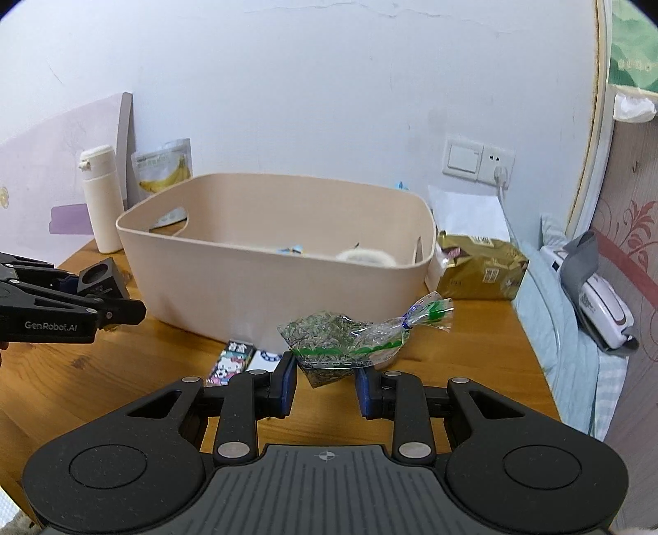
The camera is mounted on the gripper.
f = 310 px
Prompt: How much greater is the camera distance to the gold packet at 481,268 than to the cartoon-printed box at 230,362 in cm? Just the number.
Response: 9.9

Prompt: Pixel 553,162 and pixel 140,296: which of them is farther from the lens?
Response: pixel 553,162

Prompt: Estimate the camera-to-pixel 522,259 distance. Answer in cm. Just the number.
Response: 34.1

